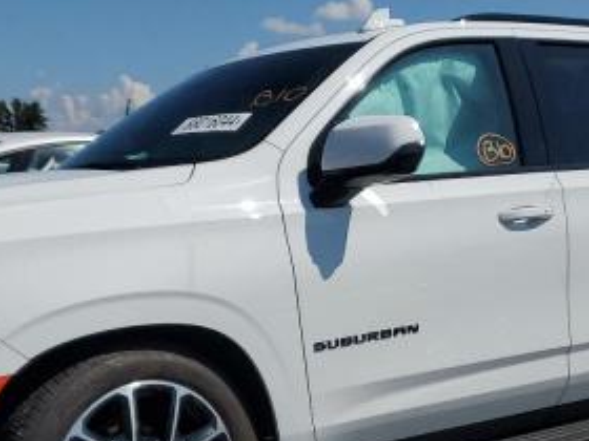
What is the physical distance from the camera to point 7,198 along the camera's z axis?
125 inches

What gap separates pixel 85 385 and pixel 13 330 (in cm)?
25

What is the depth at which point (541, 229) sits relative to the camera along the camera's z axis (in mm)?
3952

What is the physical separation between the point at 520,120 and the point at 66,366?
1930 millimetres

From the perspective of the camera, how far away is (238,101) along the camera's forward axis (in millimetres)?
3948

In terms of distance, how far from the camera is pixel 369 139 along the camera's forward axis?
133 inches

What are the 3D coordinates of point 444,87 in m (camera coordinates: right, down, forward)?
(0.53, -0.47, 4.01)

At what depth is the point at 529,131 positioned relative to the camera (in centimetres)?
411

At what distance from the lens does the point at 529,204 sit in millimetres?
3941

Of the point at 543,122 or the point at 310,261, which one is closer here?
the point at 310,261

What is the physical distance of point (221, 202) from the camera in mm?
3354

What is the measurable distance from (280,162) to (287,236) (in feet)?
0.83

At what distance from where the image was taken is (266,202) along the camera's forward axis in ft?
11.2

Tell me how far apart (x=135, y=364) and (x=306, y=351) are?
0.57 m

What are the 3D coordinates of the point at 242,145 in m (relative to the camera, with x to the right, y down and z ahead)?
(-0.16, -0.23, 3.59)

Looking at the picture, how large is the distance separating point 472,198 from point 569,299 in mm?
574

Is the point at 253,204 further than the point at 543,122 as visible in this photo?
No

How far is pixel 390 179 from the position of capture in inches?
141

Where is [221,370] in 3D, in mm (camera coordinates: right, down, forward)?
(-222, 459, 3386)

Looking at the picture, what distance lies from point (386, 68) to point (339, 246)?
72 cm
